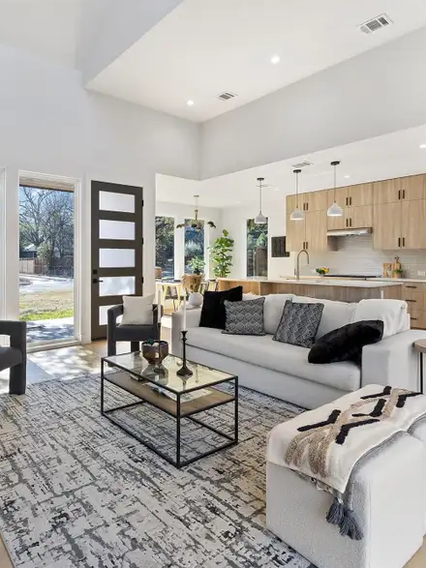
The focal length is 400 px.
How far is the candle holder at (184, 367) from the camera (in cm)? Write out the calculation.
Opposite edges: (186, 330), (181, 377)
Real size ~ 32.7 cm
Apparent size = sqrt((186 - 181)**2 + (377 - 330)**2) = 47 px
Depth = focal length * real size / apparent size = 400 * 32.7 / 47 = 278.3 cm
